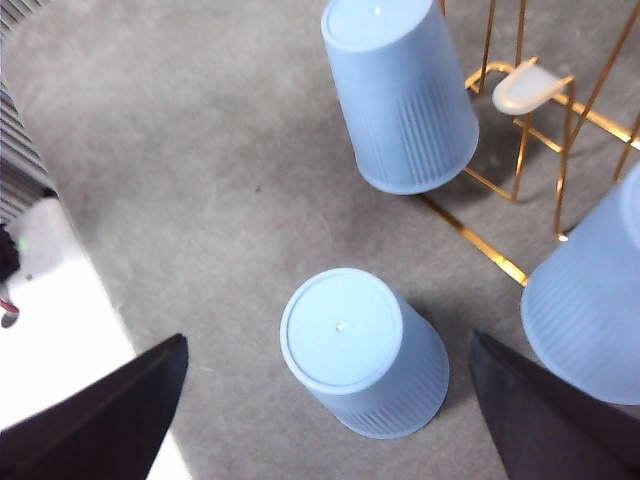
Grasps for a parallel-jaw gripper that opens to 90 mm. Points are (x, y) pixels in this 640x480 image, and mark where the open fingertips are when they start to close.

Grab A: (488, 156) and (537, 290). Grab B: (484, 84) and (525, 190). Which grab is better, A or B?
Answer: B

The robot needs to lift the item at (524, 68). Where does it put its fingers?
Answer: [[463, 137], [601, 123]]

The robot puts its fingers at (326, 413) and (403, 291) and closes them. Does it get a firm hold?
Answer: Yes

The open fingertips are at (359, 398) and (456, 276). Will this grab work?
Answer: No

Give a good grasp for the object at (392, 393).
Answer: [[312, 417], [415, 289]]

